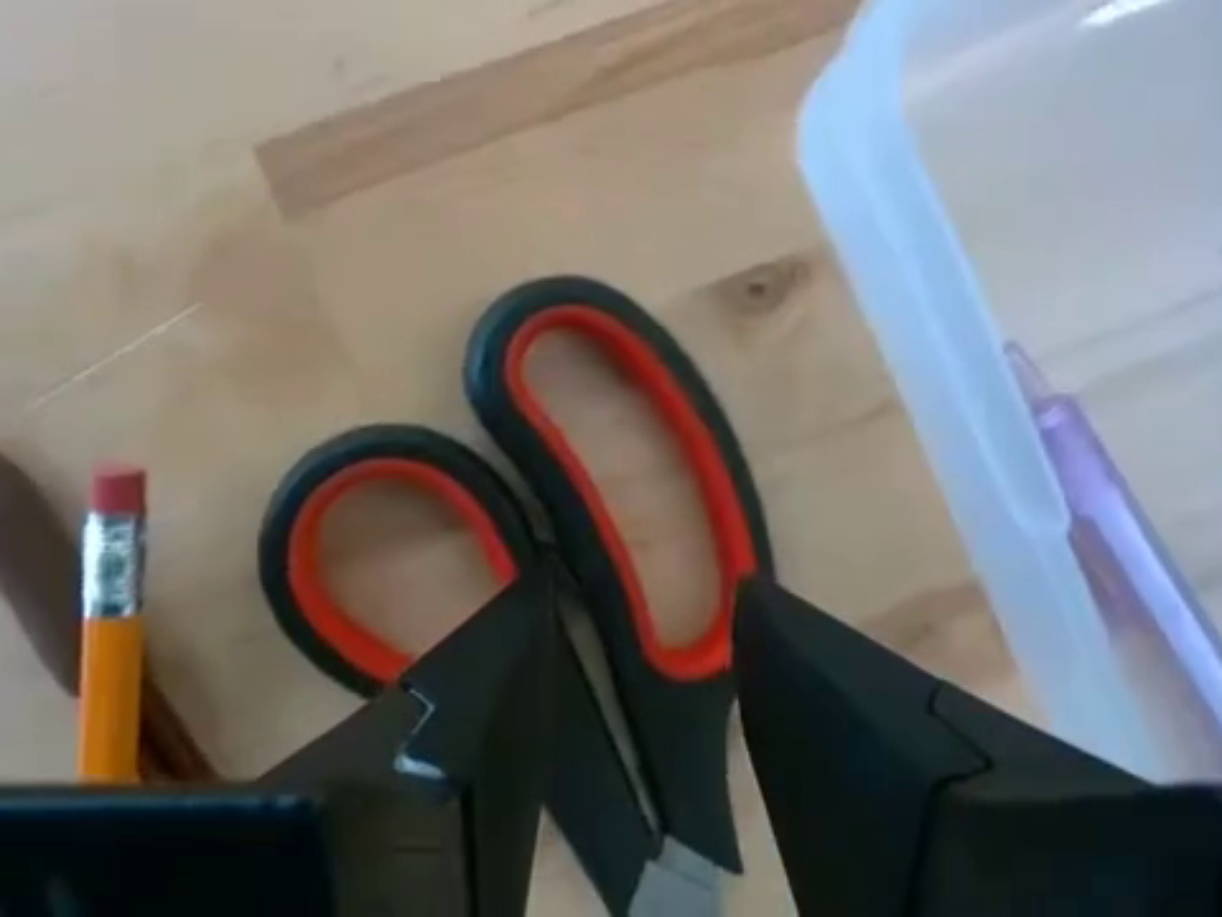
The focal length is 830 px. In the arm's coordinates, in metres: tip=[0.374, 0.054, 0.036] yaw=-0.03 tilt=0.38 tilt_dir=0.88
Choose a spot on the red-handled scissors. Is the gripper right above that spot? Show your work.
Red-handled scissors: at (602, 551)
Where the gripper would land: (592, 575)
Offset right in the picture ≈ 0.001 m
Offset up in the picture ≈ 0.004 m
Picture right, in the arm's axes = (cos(yaw), sin(yaw)) = (cos(-0.03), sin(-0.03)) = (1.000, -0.030)
Picture up, in the arm's axes = (-sin(yaw), cos(yaw)) = (0.030, 1.000)
Move = offset right × picture right + offset up × picture up = 0.001 × (1.000, -0.030) + 0.004 × (0.030, 1.000) = (0.001, 0.004) m
Goal = tip + move = (0.374, 0.054) + (0.001, 0.004) = (0.375, 0.058) m
Distance to move = √(0.001² + 0.004²) = 0.004 m
Lined up (within 0.02 m)? 0.004 < 0.02, so yes
